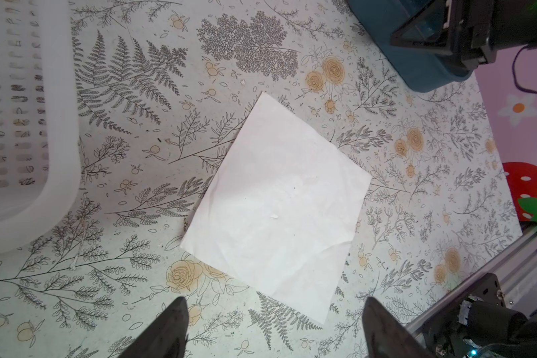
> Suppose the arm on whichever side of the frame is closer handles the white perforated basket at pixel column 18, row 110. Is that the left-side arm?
yes
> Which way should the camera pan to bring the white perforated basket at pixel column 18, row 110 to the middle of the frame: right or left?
left
